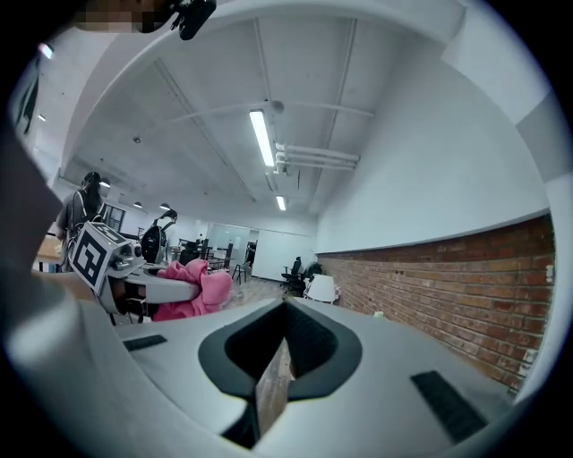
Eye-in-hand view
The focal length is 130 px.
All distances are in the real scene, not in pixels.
**Question:** How long would a straight line from the spot at 363,144 to the spot at 310,162 be?
**Answer:** about 0.86 metres

**Question:** Is the spot at 310,162 less than 0.9 metres out from the lens?
**Answer:** no

**Question:** Please tell me the depth of the spot at 327,247 as seen from the camera.
**Answer:** about 3.17 metres

**Question:** What's the range from the camera to the spot at 363,144?
**Answer:** about 1.55 metres

**Question:** When you look at this photo, can you tell me which of the two, the spot at 188,250 or the spot at 188,155, is positioned farther away from the camera that took it?
**Answer:** the spot at 188,155

